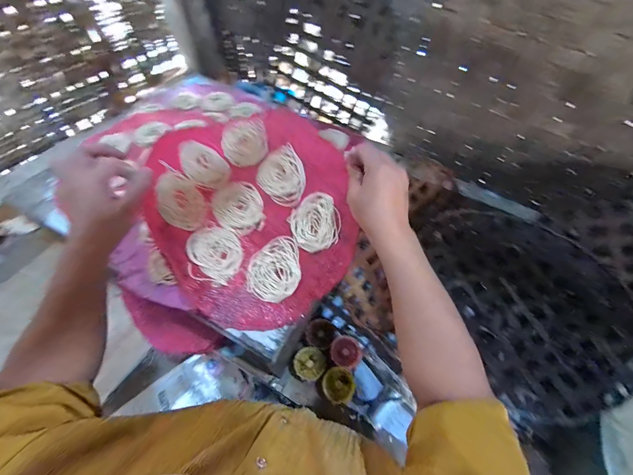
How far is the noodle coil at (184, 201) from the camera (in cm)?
38.2
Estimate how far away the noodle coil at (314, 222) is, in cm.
39.5
